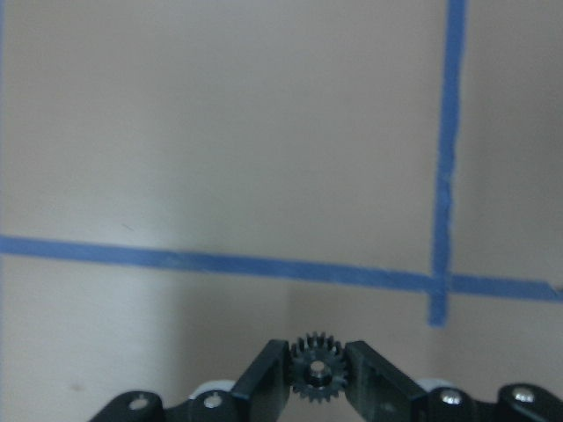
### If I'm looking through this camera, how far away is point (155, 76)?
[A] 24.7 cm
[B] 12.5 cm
A

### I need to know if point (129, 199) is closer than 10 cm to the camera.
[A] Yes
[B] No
B

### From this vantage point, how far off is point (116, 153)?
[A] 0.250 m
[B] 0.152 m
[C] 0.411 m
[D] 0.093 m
A

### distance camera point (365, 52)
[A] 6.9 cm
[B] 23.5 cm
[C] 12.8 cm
B

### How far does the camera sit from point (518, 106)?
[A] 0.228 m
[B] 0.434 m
A

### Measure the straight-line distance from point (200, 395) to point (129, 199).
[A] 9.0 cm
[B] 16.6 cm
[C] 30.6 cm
B

